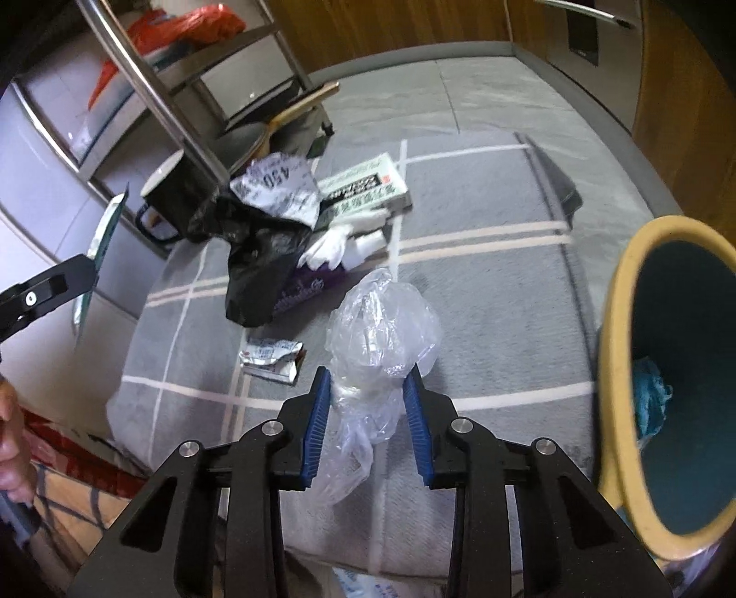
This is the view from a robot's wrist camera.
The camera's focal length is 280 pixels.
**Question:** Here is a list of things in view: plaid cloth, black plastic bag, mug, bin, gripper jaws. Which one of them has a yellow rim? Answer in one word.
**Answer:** Bin

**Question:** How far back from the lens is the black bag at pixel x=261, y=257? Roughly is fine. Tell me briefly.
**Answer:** About 0.19 m from the camera.

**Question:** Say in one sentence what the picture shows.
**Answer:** A wrist or hand-held camera looks down at a cloth-covered surface scattered with bags, wrappers and a printed box, with an open bin to the right and a metal shelf to the left.

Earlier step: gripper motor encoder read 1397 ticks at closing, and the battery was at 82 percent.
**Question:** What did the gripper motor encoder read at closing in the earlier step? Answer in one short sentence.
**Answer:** The gripper motor encoder read 1397 ticks at closing.

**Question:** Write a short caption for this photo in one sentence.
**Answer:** A black gripper reaches for a crumpled clear plastic bag on a gray plaid cloth.

